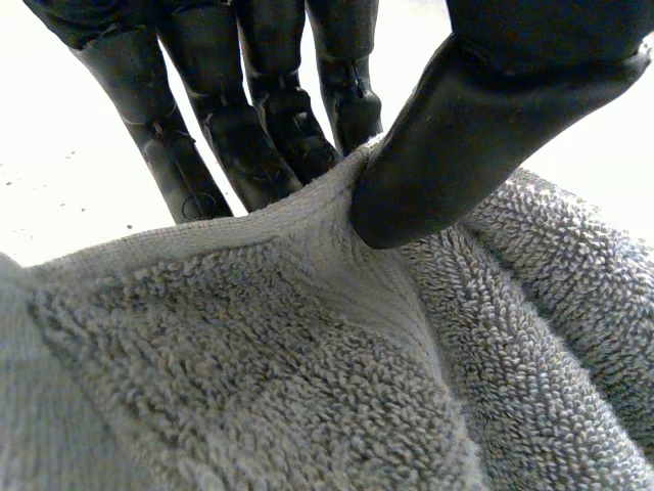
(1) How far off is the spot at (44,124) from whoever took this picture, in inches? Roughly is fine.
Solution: 22 inches
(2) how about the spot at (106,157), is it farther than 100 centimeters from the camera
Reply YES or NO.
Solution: NO
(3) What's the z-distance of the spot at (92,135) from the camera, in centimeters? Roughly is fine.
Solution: 58 centimeters
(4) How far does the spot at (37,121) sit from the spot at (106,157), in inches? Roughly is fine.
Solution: 4 inches
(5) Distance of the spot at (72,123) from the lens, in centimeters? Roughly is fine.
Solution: 58 centimeters
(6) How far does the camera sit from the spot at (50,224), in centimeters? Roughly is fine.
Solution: 50 centimeters
